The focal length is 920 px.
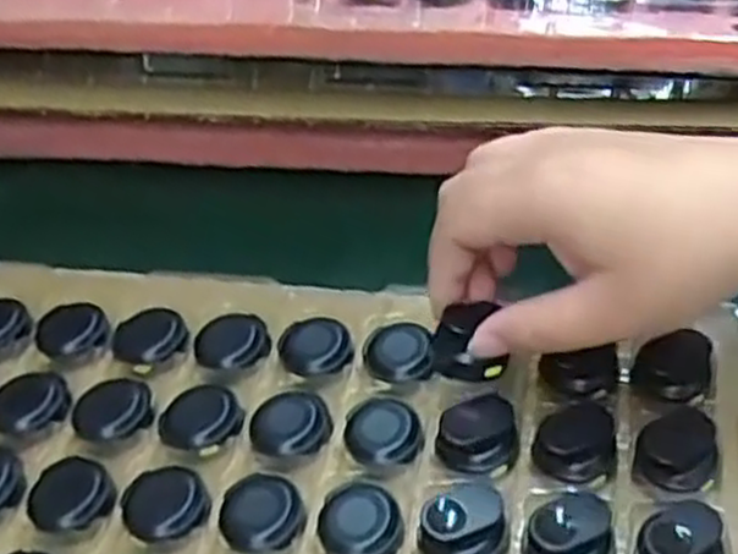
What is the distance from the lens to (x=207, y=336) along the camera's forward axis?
1.328 ft

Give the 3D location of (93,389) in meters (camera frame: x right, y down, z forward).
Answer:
(-0.111, 0.045, 0.396)

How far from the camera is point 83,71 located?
0.49 meters

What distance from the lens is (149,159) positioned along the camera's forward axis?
20.05 inches

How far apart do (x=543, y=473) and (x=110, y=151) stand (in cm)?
30.1

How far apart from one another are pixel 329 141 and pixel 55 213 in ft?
0.56

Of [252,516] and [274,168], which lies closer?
[252,516]

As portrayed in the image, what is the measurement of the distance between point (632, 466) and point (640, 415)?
0.02 meters

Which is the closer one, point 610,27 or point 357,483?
point 357,483

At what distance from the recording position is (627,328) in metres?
0.30

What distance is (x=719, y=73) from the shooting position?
15.21 inches

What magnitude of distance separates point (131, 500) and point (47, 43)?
23.3cm

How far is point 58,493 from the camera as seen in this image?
14.22 inches

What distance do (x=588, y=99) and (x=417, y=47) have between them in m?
0.09

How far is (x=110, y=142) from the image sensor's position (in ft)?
1.67

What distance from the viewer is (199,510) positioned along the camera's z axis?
34.9 cm

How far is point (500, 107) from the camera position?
0.43m

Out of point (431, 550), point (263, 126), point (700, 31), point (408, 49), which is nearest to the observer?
point (431, 550)

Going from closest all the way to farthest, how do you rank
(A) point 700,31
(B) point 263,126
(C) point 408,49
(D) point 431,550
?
(D) point 431,550 < (A) point 700,31 < (C) point 408,49 < (B) point 263,126

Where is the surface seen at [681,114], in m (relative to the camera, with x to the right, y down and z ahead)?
(0.144, -0.075, 0.411)

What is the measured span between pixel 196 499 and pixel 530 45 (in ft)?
0.76

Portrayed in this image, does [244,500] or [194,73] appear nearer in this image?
[244,500]

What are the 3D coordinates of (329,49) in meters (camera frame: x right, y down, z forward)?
(-0.018, -0.106, 0.427)
